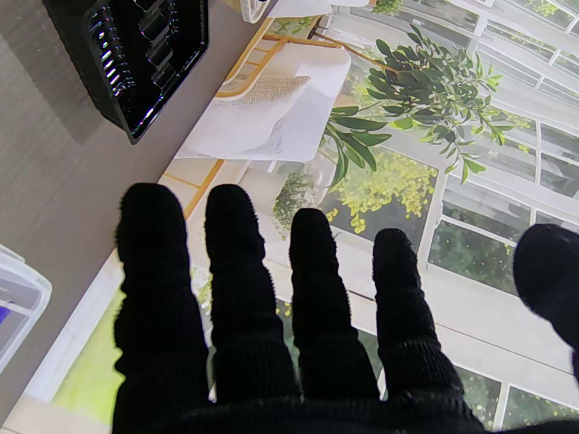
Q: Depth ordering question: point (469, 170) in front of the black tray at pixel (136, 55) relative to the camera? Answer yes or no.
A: no
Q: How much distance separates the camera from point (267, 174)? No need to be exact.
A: approximately 54 centimeters
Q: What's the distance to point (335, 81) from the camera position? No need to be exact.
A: approximately 60 centimeters
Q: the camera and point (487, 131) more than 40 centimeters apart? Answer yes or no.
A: yes
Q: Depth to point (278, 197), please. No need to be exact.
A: approximately 53 centimeters
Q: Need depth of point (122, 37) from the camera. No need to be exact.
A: approximately 27 centimeters
